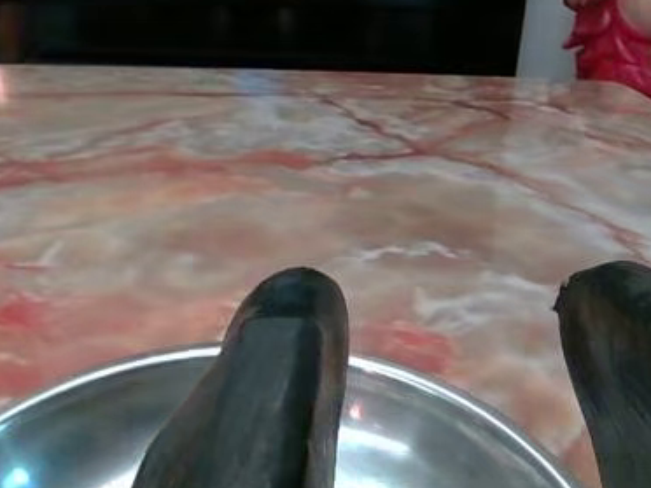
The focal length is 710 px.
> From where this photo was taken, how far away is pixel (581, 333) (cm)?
9.3 cm
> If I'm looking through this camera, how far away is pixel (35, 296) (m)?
0.354 m
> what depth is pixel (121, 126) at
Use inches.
24.9 in
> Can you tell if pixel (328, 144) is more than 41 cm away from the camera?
yes
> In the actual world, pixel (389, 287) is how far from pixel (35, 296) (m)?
0.178 m
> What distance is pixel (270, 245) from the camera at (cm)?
41.1 cm
